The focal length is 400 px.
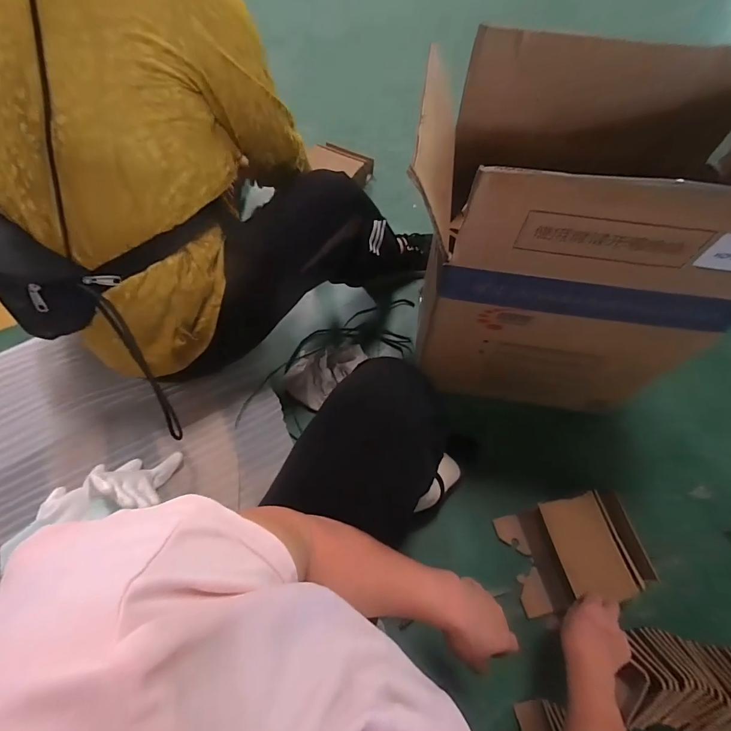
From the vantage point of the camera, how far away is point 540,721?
57.4cm

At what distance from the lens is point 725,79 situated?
572 millimetres

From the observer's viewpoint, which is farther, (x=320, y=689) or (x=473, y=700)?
(x=473, y=700)

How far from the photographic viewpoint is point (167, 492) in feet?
2.184

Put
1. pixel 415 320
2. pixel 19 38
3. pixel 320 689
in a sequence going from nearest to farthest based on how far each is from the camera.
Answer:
1. pixel 320 689
2. pixel 19 38
3. pixel 415 320

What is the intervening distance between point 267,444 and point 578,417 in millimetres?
596

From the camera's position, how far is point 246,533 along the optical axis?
234 millimetres

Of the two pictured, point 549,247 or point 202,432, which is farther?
point 202,432

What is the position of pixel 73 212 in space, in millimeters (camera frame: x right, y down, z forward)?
(-337, -177, 466)

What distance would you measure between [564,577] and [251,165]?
838 mm

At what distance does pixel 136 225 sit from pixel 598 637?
0.810 m

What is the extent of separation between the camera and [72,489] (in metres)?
0.663

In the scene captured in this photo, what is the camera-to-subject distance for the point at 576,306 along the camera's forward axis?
0.578 m

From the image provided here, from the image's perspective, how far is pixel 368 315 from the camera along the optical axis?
932 millimetres

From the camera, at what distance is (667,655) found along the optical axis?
23.52 inches

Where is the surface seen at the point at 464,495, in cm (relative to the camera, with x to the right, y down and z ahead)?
(18.1, 23.7, 73.5)

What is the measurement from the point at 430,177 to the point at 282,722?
49.4cm

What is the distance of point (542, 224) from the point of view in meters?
0.453

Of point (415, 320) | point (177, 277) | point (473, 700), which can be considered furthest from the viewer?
point (415, 320)

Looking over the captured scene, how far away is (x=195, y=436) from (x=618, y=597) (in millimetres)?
727

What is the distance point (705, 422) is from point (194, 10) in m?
1.290

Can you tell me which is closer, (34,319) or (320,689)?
(320,689)

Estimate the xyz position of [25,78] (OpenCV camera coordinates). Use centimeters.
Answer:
(-35.6, -30.1, 42.2)
